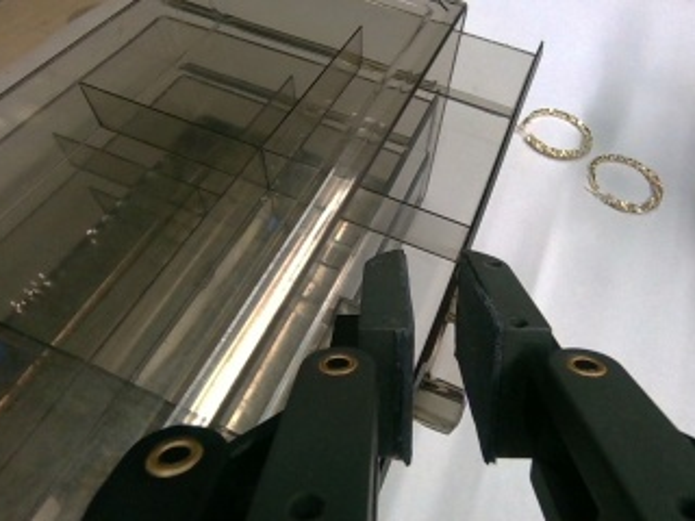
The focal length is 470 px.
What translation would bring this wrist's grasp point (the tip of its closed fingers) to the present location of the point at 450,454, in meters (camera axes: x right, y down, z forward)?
(0.021, 0.069, 0.070)

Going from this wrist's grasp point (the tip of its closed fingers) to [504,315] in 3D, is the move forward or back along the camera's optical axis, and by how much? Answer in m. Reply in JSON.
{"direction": "back", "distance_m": 0.035}

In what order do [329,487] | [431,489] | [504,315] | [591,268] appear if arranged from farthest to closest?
[591,268]
[431,489]
[504,315]
[329,487]

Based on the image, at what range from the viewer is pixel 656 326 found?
21.2cm

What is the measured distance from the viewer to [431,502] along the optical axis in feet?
0.57

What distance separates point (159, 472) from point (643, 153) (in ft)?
1.02

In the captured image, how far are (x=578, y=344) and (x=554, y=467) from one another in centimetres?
15.9

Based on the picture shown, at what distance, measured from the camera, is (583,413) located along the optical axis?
5.7 cm

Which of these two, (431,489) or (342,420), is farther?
(431,489)

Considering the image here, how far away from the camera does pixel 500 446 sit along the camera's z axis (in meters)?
0.08

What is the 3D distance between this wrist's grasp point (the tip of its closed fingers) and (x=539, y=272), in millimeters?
138

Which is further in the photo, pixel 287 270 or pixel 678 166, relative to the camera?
pixel 678 166

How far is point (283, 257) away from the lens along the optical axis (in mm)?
92

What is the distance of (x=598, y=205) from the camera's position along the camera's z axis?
25.1 cm

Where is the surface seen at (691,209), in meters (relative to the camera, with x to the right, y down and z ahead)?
(0.196, -0.029, 0.251)

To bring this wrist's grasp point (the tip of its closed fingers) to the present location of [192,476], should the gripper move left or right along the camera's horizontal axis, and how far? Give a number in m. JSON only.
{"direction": "left", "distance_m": 0.038}

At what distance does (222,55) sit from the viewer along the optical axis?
0.21 meters

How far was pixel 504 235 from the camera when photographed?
0.784 feet

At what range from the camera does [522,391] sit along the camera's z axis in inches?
2.98

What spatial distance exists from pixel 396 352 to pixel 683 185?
268 mm

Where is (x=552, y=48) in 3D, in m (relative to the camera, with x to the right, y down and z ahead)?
(0.148, -0.153, 0.326)

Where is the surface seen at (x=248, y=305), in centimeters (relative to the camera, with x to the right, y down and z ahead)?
(-1.7, 0.8, 8.7)

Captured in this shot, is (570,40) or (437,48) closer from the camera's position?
(437,48)

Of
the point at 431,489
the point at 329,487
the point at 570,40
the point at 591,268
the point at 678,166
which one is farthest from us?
the point at 570,40

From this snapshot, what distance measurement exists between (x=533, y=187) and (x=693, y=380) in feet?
0.41

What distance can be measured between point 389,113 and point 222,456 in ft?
0.30
